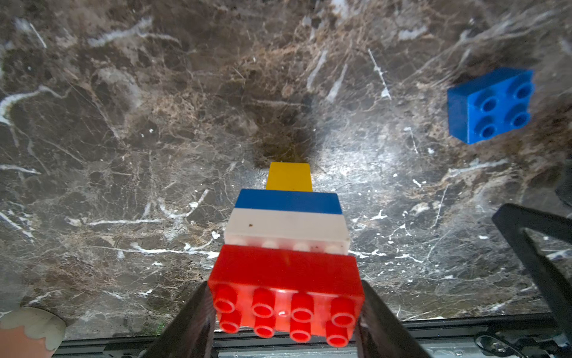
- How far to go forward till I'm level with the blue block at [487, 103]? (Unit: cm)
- About 6.3 centimetres
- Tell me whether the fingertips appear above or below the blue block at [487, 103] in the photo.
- Below
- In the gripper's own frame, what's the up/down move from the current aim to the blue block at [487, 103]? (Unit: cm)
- 7.2 centimetres up
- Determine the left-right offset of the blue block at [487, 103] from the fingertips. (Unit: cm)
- 12.1 centimetres to the right
